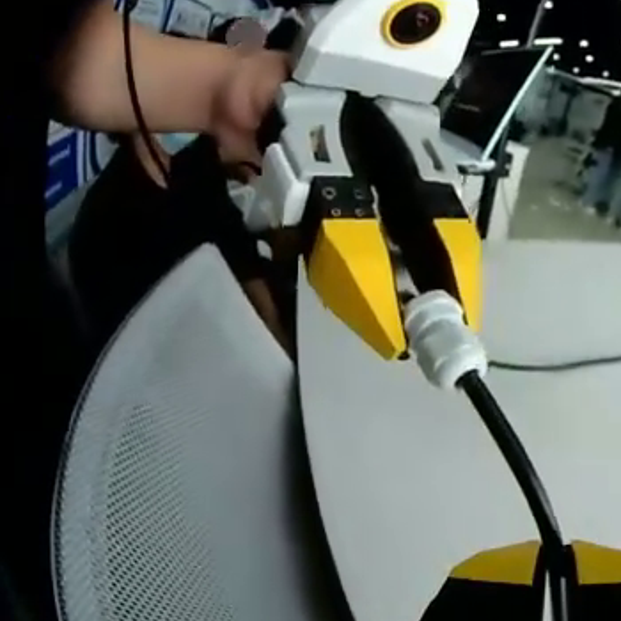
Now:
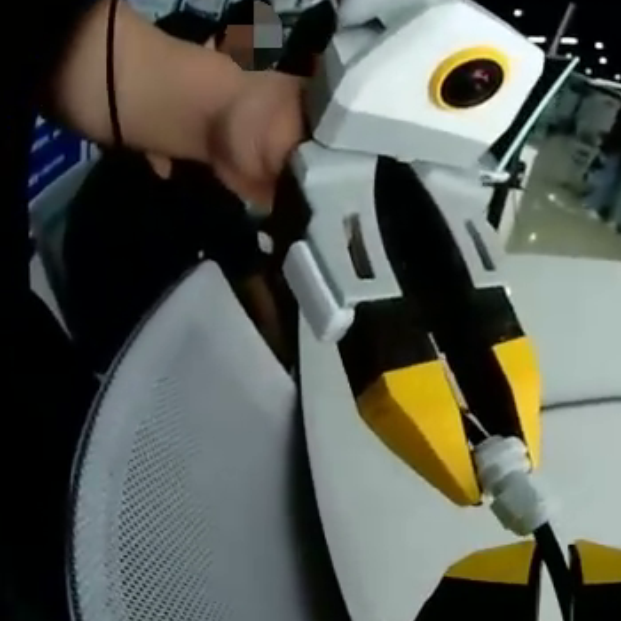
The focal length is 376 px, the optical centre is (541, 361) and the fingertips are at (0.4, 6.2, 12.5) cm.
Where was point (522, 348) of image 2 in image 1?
[465, 226]
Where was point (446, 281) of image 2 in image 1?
[398, 177]
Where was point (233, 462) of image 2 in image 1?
[229, 434]
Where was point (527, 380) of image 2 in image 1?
[467, 251]
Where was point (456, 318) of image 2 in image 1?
[405, 206]
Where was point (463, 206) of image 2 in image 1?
[420, 129]
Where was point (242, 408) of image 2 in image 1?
[239, 383]
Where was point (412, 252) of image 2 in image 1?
[370, 159]
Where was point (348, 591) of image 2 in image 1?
[347, 584]
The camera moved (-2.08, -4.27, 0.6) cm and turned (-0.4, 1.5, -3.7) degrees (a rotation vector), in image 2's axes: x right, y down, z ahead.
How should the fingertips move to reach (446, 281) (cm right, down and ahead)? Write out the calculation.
Match in image 1: (398, 177)
Lens distortion: too large to triangulate
Estimated depth ~ 13.5 cm
Right of the camera ~ -3.6 cm
Down from the camera ~ -3.0 cm
From the fingertips = (right, down, depth) - fingertips = (-3.6, -3.0, 13.5) - (0.4, 6.2, 12.5) = (-4.0, -9.2, 1.0) cm
Would closing now pinch that exact spot? no
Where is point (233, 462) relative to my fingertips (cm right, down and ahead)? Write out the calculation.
Match in image 1: (229, 434)
Lens distortion: too large to triangulate
Estimated depth ~ 19.8 cm
Right of the camera ~ -22.6 cm
Down from the camera ~ 7.4 cm
From the fingertips = (right, down, depth) - fingertips = (-22.6, 7.4, 19.8) - (0.4, 6.2, 12.5) = (-23.0, 1.2, 7.3) cm
Would closing now pinch that exact spot? no
